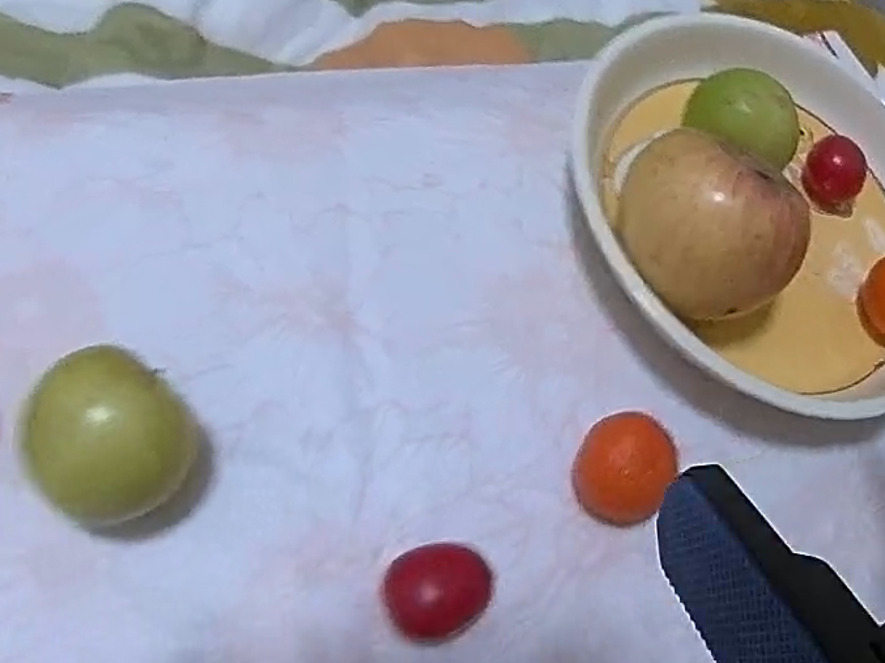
How wide is the apple at [107, 437] from the gripper's point of view? No need to be exact. Answer: 5 cm
how far away is the red fruit at [434, 590] from the camera in this shot
No need to be exact. Answer: 22 cm
What's the depth of the apple at [107, 437] in this frame? No need to be exact. Answer: 22 cm
